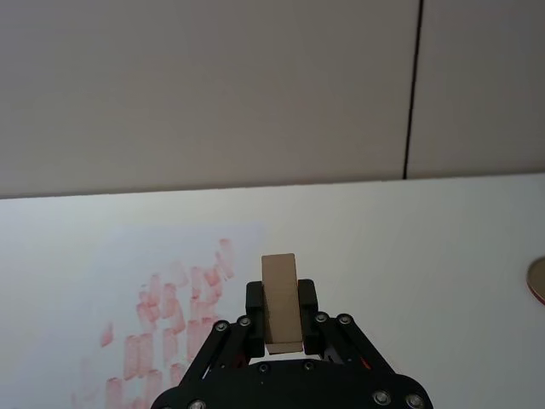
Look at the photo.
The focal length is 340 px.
What's the range from the camera to pixel (375, 257)? Answer in cm.
about 34.3 cm
How far does the camera sit from pixel (345, 78)? Answer in cm.
about 35.2 cm
How far does the camera sit from pixel (387, 334)? Answer in cm.
about 28.5 cm
Checking: how far is pixel (387, 334) from pixel (182, 37)? Answer in cm.
about 34.8 cm
